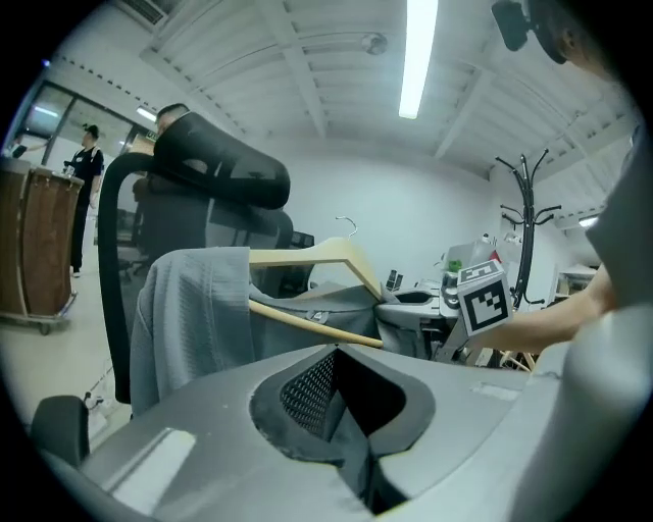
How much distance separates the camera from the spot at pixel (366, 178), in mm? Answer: 1827 millimeters from the camera.
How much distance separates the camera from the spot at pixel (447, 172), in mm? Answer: 1604 millimeters from the camera.
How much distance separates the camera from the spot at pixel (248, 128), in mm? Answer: 2120 millimeters from the camera.
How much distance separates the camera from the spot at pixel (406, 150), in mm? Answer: 1716 millimeters from the camera.
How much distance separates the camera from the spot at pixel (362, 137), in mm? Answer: 1838 millimeters from the camera.
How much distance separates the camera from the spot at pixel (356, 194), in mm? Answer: 1853 millimeters from the camera.
